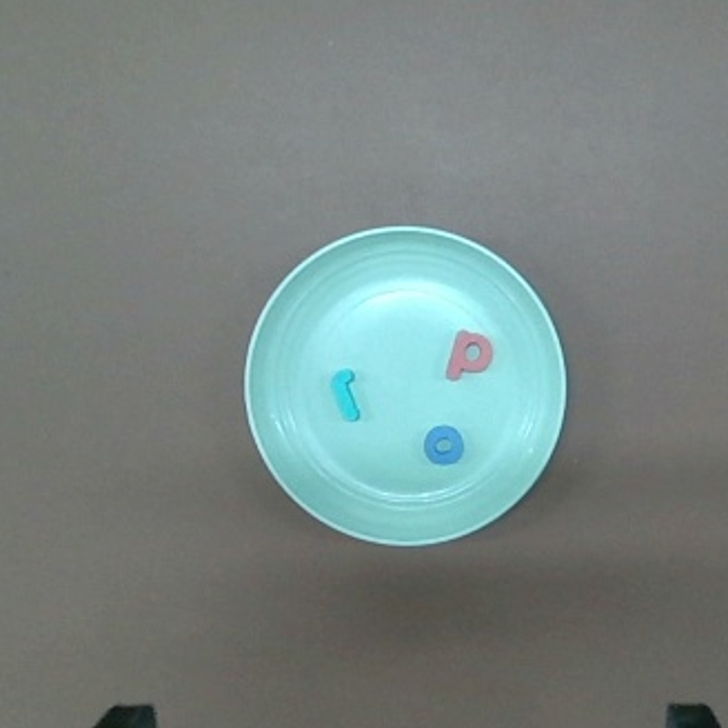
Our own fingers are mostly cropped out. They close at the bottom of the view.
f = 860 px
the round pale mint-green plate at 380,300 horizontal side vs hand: Left
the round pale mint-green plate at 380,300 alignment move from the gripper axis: Left by 2 in, up by 4 in
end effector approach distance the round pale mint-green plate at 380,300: 15 in
